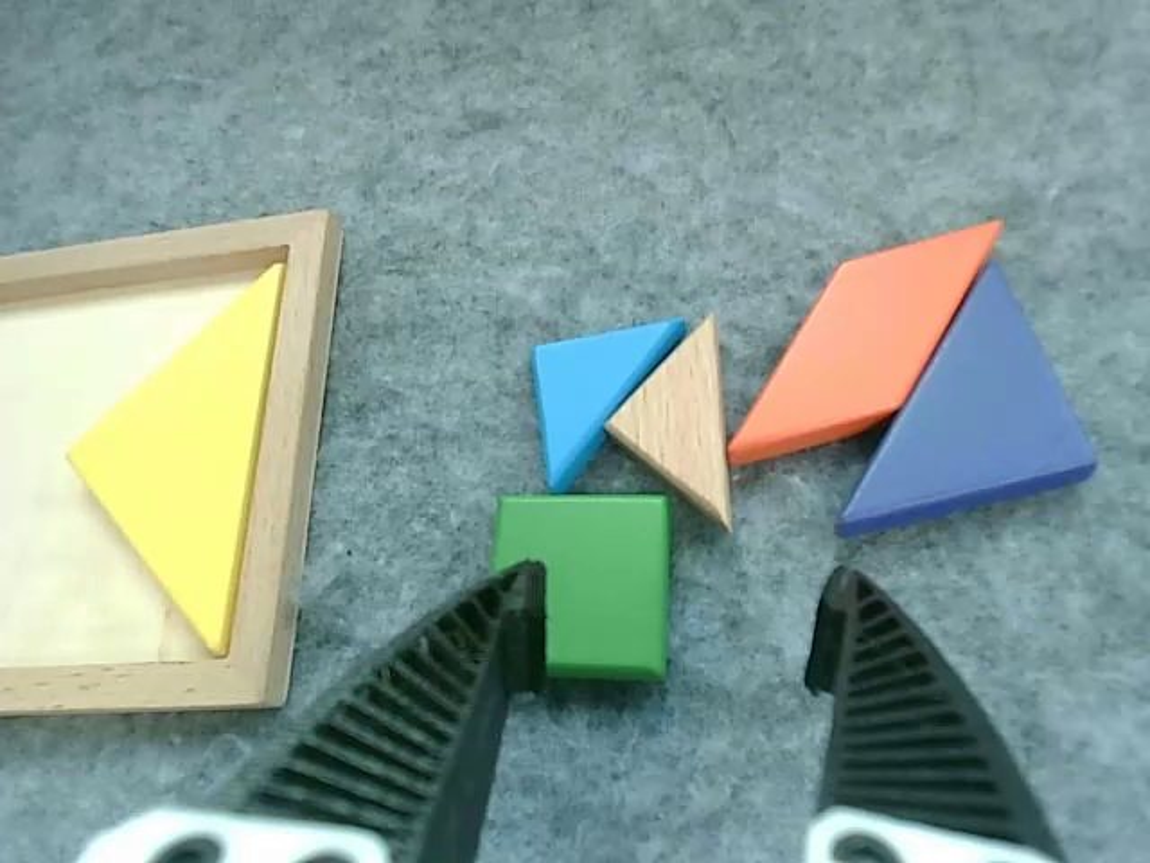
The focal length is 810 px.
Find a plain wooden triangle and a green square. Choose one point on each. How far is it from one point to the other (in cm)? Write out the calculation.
Plain wooden triangle: pixel (683, 432), depth ≈ 16.1 cm
Green square: pixel (583, 585), depth ≈ 15.4 cm
Difference across the image ≈ 3.5 cm
Depth difference = 16.1 - 15.4 = 0.7 cm
Distance = √(difference across the image² + depth difference²) = √(3.5² + 0.7²) = 3.6 cm
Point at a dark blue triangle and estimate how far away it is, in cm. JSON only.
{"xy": [971, 432], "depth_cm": 14.9}
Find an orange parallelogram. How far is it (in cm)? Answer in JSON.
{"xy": [863, 364], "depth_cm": 16.0}
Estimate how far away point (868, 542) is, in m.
0.155
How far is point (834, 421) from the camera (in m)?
0.156
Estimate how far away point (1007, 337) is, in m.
0.155
